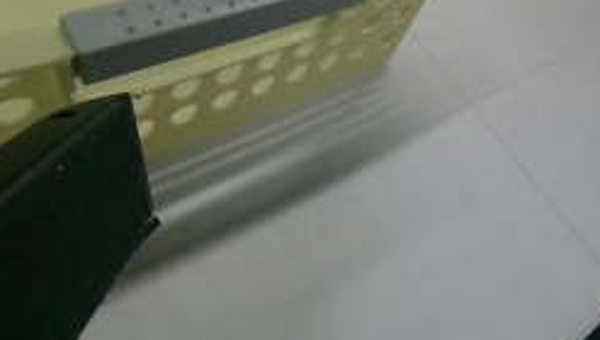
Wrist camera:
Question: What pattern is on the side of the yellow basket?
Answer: Rows of round holes.

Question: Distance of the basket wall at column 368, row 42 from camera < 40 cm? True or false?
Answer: true

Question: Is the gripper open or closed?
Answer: I can't tell for sure, because only a dark part at the left edge is clearly in view.

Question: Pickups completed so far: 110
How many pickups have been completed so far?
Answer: So far, 110 pickups have been completed.

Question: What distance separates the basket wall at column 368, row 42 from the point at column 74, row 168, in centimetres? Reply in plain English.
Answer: About 15.4 cm, straight-line.

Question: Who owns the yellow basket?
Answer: I can't tell who owns it from the photo.

